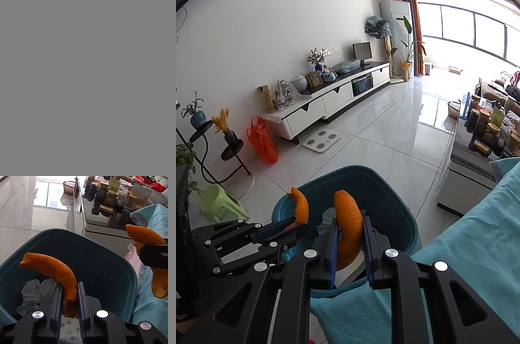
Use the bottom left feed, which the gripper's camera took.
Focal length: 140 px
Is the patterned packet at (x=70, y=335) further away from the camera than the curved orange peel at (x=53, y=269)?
yes

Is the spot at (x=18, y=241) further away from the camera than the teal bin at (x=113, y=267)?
yes

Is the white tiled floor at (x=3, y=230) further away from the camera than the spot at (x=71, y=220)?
no

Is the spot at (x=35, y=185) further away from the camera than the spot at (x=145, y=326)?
yes

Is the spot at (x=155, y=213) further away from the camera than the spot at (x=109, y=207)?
no

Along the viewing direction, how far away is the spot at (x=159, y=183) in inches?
83.9

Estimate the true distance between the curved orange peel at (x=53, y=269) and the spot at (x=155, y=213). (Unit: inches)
15.5

